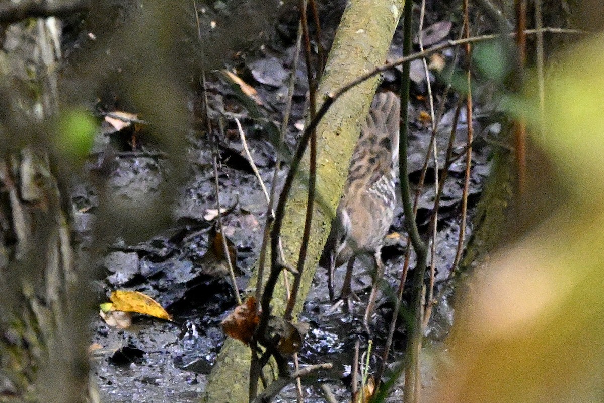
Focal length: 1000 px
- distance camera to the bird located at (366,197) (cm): 112.7
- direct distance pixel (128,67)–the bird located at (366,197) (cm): 68.5
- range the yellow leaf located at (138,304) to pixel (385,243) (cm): 29.4
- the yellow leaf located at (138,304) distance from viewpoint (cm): 89.6
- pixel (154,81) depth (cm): 46.5
